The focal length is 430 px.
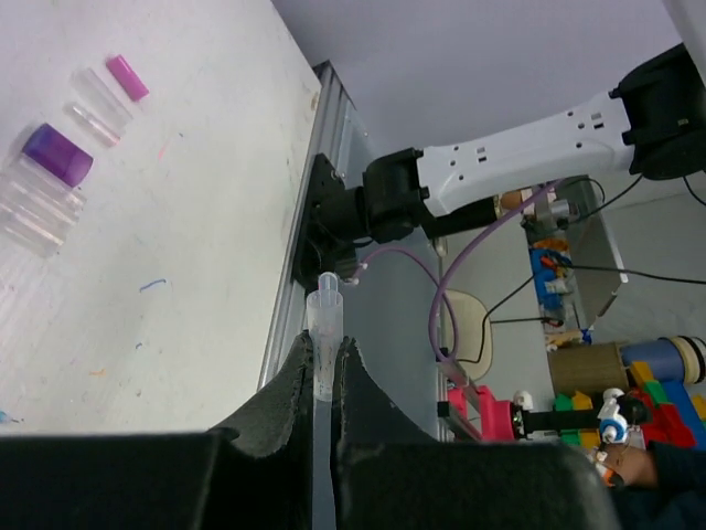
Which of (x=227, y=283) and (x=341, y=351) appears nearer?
(x=341, y=351)

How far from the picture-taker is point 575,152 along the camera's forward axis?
38.4 cm

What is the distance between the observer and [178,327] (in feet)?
1.058

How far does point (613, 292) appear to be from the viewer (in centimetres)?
75.7

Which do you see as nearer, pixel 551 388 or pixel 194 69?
pixel 194 69

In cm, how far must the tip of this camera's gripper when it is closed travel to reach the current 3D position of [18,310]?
19.1

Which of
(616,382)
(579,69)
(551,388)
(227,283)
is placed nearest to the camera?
(227,283)

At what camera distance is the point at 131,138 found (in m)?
0.317

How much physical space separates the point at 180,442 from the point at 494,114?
80.0cm

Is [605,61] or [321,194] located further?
[605,61]

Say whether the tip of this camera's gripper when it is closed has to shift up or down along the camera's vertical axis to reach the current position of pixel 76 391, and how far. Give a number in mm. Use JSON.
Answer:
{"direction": "down", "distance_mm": 47}

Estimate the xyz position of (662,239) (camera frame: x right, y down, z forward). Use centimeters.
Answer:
(195.5, -19.0, 274.8)

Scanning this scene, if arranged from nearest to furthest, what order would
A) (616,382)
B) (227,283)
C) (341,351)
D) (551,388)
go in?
(341,351) < (227,283) < (616,382) < (551,388)

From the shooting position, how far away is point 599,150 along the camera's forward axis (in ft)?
1.228

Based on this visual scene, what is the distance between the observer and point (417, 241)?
957 mm

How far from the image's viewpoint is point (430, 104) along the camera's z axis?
0.733 meters

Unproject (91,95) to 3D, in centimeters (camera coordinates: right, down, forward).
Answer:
(-18.4, -11.8, 29.0)

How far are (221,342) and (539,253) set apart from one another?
2.849 m

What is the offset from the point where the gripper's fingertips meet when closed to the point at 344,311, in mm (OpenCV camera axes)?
(-12, 32, 417)

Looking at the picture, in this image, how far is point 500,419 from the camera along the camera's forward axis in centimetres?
102.2

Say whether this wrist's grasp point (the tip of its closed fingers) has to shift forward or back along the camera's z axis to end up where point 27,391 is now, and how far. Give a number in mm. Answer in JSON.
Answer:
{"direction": "forward", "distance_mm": 75}

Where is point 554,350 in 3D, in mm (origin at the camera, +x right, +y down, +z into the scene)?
(1110, 468, 2442)

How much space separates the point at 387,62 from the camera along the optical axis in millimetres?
674

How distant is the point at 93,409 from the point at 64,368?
0.030m

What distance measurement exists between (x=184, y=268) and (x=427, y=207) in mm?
250

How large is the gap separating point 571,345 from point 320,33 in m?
2.365

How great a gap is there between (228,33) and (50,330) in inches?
14.38
